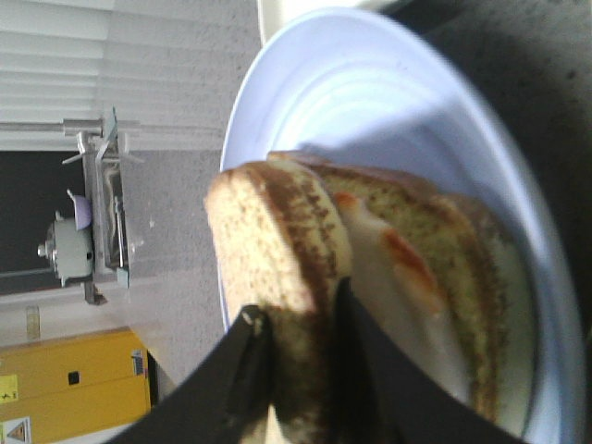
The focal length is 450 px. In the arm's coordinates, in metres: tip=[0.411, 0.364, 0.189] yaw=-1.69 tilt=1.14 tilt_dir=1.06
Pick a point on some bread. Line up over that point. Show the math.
Bread: pixel (278, 230)
Going straight down, the gripper lands at: (387, 323)
Gap right in the image: about 0.013 m (measured in the arm's xy plane; from this camera angle, the point appears left of the landing spot)
Gap up in the image: about 0.028 m
Image right, in the arm's axes = (cos(yaw), sin(yaw)) = (cos(-1.69), sin(-1.69)) = (-0.119, -0.993)
Image up, in the arm's axes = (-sin(yaw), cos(yaw)) = (0.993, -0.119)
Move = gap right * image right + gap up * image up = 0.013 * (-0.119, -0.993) + 0.028 * (0.993, -0.119) = (0.026, -0.016) m
Target = tip + move = (0.411, 0.364) + (0.026, -0.016) = (0.437, 0.348) m
Length of the move = sqrt(0.026^2 + (-0.016)^2) = 0.031 m
Already lined up (within 0.02 m)? 0.031 >= 0.02, so no
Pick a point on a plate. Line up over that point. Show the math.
Plate: pixel (344, 83)
Going straight down, the gripper lands at: (387, 323)
Gap right in the image: about -0.056 m
Gap up in the image: about 0.083 m
Image right, in the arm's axes = (cos(yaw), sin(yaw)) = (cos(-1.69), sin(-1.69)) = (-0.119, -0.993)
Image up, in the arm's axes = (-sin(yaw), cos(yaw)) = (0.993, -0.119)
Move = gap right * image right + gap up * image up = -0.056 * (-0.119, -0.993) + 0.083 * (0.993, -0.119) = (0.089, 0.046) m
Target = tip + move = (0.411, 0.364) + (0.089, 0.046) = (0.500, 0.410) m
Length of the move = sqrt(0.089^2 + 0.046^2) = 0.100 m
Already lined up (within 0.02 m)? 0.100 >= 0.02, so no
